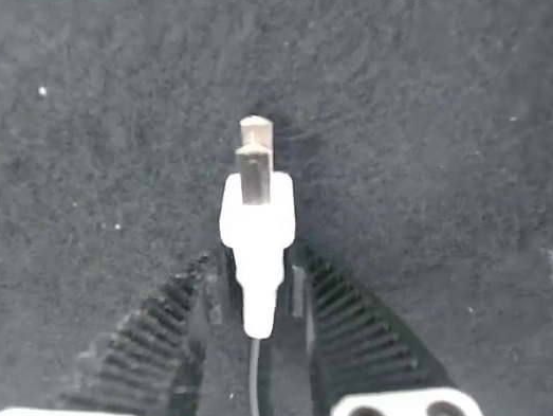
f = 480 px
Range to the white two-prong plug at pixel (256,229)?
About 0.10 m from the camera.
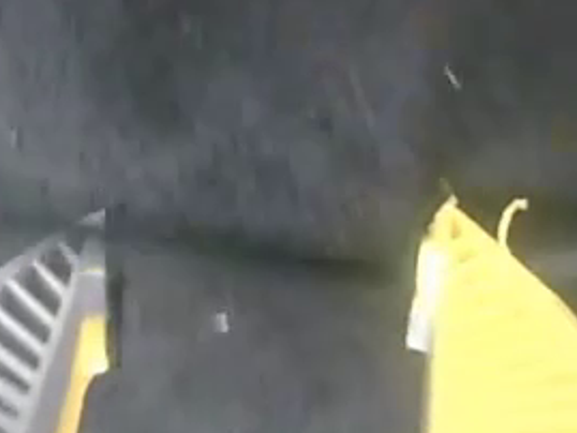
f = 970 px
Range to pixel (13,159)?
About 0.13 m from the camera.
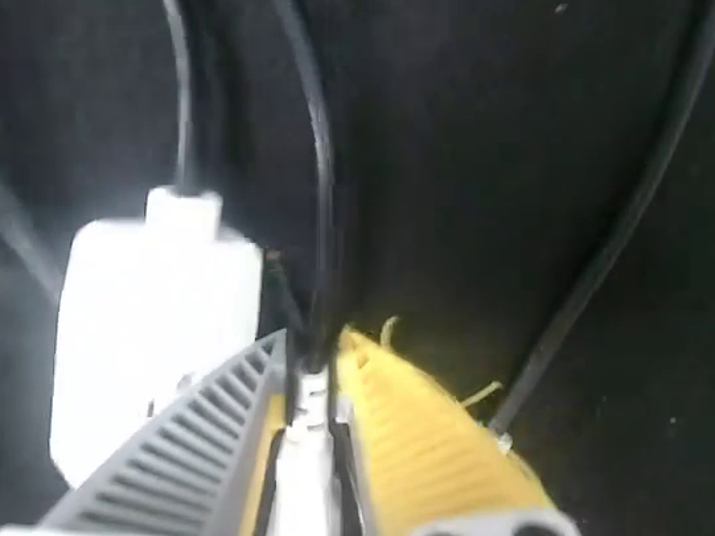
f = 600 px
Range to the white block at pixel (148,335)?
About 0.11 m from the camera.
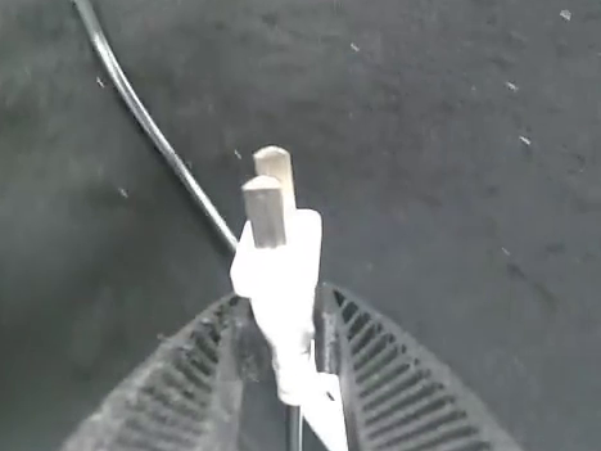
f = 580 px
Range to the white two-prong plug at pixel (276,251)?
About 0.11 m from the camera.
